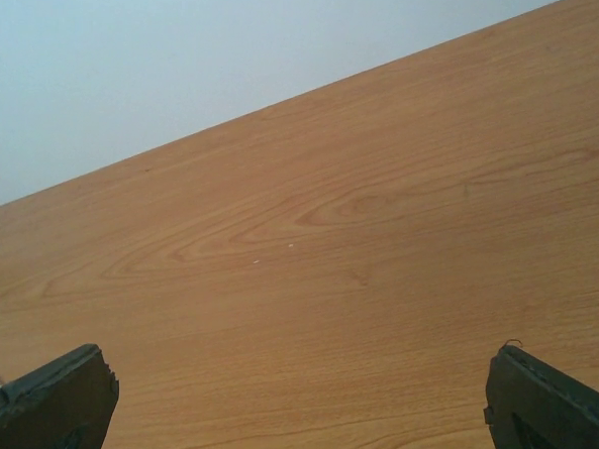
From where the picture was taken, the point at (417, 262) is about 29.7 centimeters away.
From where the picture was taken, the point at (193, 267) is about 38.7 centimeters away.
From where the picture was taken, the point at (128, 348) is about 36.1 centimeters away.
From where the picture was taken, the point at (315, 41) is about 42.8 centimeters away.
